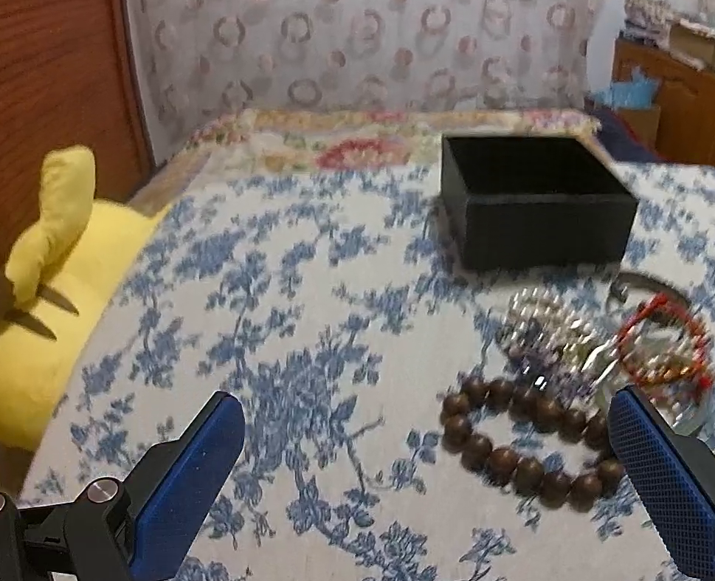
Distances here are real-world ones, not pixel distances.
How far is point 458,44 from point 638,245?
1.946 metres

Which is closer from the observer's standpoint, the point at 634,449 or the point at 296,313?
the point at 634,449

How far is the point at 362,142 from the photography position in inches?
50.30

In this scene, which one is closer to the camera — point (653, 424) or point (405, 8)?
point (653, 424)

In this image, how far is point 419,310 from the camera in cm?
28.6

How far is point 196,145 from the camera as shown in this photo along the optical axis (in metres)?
1.267

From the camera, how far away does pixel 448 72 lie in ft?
6.489

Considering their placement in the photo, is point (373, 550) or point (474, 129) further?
point (474, 129)

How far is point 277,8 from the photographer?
69.77 inches

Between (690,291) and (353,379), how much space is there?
0.250 meters

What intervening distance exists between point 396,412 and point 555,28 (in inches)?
88.06

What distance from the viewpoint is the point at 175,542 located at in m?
0.075

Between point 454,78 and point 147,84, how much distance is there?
5.068 feet

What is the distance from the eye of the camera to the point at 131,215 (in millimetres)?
618

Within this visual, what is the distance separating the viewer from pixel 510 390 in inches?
8.60

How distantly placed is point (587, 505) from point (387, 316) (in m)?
0.164

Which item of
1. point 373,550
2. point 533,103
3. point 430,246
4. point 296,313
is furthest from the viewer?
point 533,103

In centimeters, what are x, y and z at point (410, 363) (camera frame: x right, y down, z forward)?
(2.9, 4.1, 25.3)

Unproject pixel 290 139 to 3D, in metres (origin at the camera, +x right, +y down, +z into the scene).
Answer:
(-0.212, -0.451, 1.312)

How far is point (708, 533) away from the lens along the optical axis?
0.167ft

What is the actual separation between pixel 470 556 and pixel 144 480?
0.143 meters

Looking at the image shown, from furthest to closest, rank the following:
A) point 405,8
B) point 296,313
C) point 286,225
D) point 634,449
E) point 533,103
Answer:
point 533,103 > point 405,8 > point 286,225 > point 296,313 > point 634,449

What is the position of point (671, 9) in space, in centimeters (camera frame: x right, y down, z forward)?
(153.8, -143.3, 155.3)
